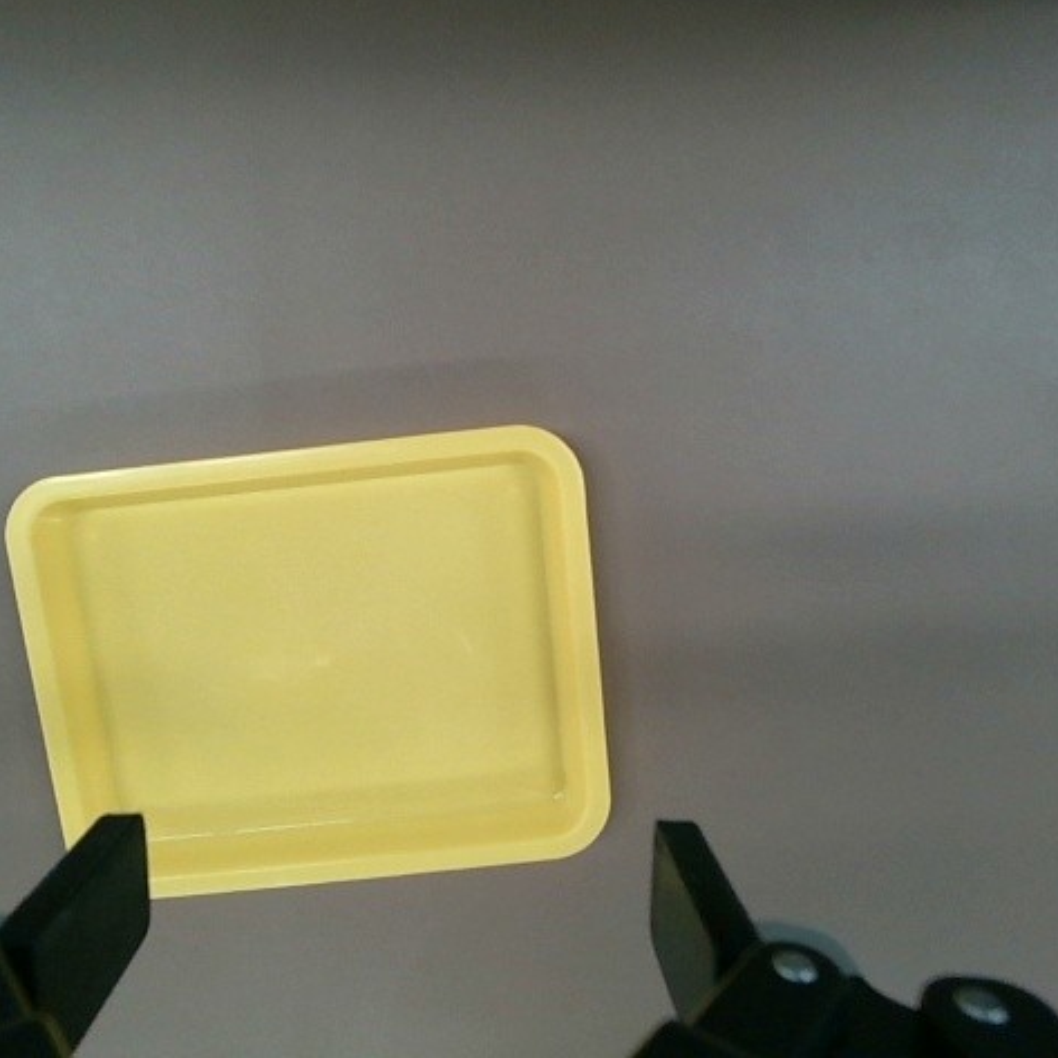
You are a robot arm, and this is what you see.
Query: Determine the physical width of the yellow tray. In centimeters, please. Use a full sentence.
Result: The yellow tray measures 33.2 centimeters across.
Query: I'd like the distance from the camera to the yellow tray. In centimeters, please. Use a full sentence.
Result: Measured from the camera, the yellow tray is 53.3 centimeters away.
